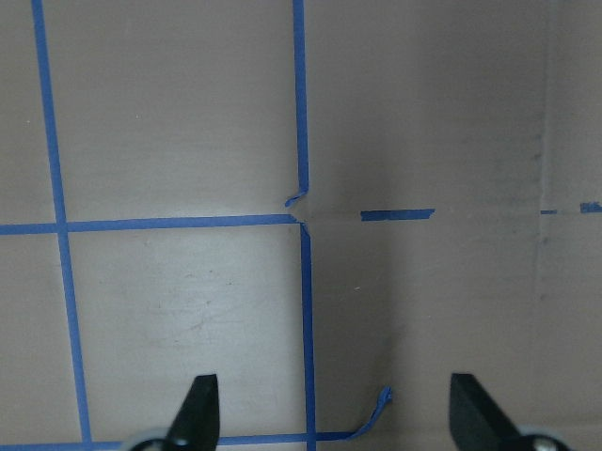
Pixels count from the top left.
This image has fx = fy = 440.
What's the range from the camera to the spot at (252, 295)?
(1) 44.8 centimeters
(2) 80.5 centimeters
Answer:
1
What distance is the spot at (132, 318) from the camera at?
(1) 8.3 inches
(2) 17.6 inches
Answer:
2
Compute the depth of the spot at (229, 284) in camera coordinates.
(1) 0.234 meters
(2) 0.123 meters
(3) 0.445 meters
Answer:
3
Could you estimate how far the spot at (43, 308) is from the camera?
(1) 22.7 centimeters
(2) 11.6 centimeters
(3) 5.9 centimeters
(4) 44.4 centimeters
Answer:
4
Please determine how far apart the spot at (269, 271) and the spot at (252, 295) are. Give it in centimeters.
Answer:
3.1 centimeters
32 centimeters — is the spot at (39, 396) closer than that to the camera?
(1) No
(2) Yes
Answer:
1
